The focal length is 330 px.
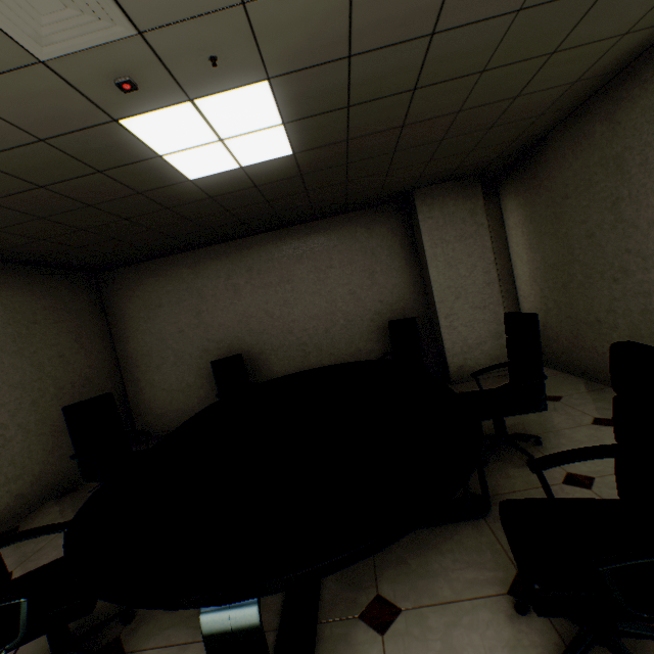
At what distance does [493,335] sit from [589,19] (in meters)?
3.65

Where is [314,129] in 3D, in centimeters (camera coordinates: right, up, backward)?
(-10, 160, -265)

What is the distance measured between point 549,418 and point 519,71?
308cm

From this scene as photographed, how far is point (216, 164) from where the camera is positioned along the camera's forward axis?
286cm

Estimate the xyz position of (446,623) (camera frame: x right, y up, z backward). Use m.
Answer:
(0.56, -1.40, -1.54)

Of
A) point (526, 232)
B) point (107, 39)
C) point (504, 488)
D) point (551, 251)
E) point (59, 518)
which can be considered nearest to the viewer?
point (107, 39)

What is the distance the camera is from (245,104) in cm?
218

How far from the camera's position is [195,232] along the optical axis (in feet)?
15.1

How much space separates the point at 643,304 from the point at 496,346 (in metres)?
2.00

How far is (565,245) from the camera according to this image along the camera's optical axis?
3.94 m

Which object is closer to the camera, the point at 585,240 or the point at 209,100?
the point at 209,100

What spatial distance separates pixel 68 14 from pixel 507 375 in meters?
5.55

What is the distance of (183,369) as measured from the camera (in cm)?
567

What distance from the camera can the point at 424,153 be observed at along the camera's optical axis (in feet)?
11.9

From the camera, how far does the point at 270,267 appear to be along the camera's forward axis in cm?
547

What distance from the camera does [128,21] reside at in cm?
145

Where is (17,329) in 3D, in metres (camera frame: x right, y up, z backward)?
(-3.88, -0.03, -4.10)

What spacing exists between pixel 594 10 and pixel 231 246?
4.79m

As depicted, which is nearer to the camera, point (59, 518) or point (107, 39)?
point (107, 39)

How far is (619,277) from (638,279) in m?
0.20

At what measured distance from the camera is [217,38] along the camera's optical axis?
1.64 metres

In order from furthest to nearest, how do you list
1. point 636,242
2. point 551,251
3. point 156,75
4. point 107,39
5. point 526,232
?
point 526,232, point 551,251, point 636,242, point 156,75, point 107,39

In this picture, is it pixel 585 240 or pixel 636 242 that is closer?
pixel 636 242
